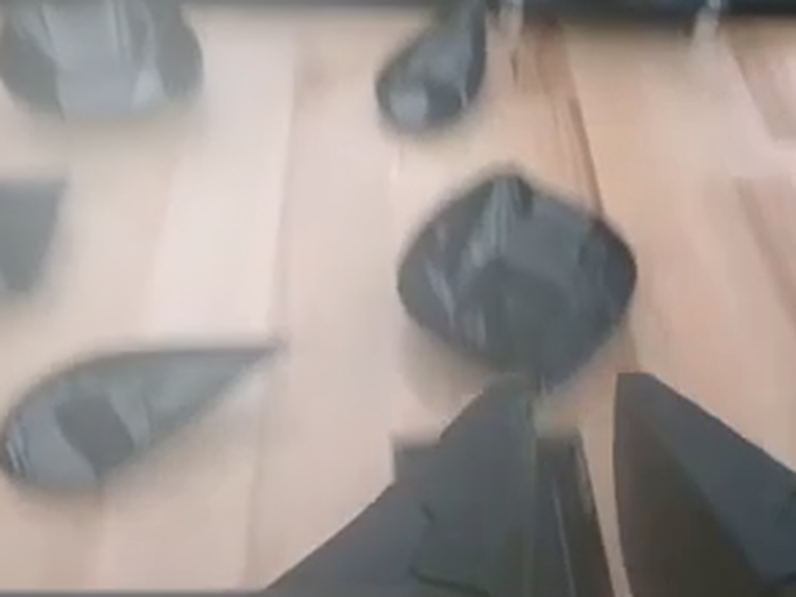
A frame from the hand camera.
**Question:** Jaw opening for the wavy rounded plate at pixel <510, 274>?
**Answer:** 0.080 m

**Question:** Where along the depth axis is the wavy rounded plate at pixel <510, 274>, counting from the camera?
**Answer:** 0.322 m

